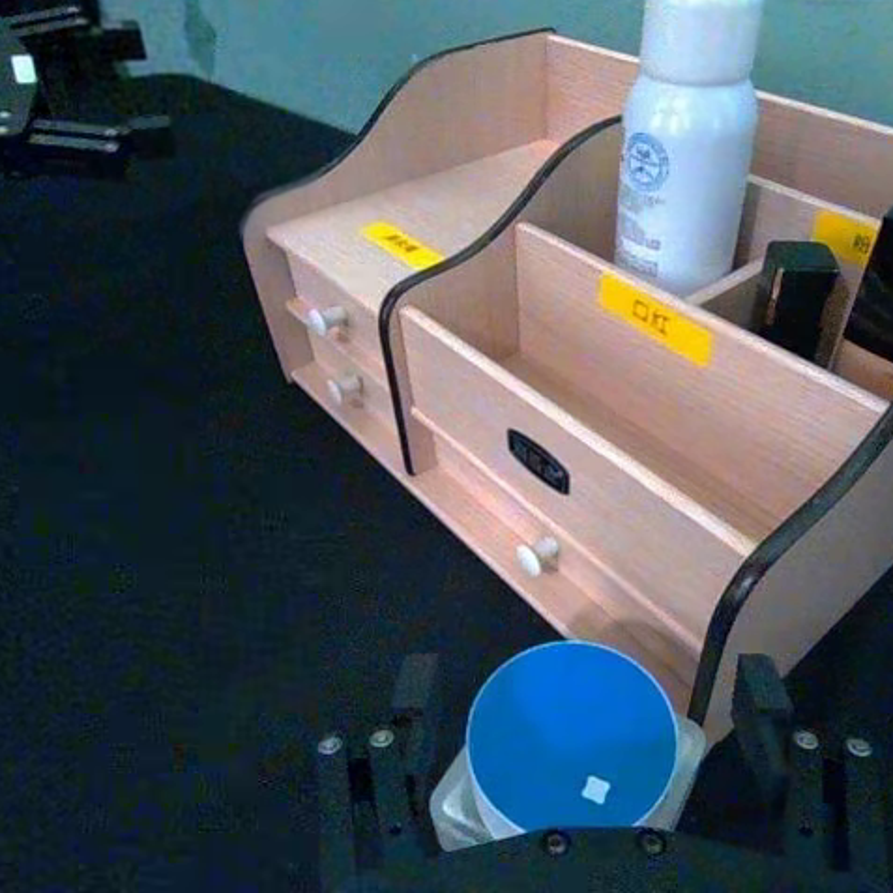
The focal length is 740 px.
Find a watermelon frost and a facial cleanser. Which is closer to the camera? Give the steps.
Watermelon frost: at (575, 734), depth ≈ 16.5 cm
Facial cleanser: at (689, 152), depth ≈ 23.2 cm
Compare the depths: 16.5 < 23.2
Answer: watermelon frost
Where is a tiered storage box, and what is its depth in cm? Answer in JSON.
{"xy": [523, 388], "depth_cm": 23.3}
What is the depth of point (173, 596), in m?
0.29
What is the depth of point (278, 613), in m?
0.28
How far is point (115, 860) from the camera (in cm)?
21.7
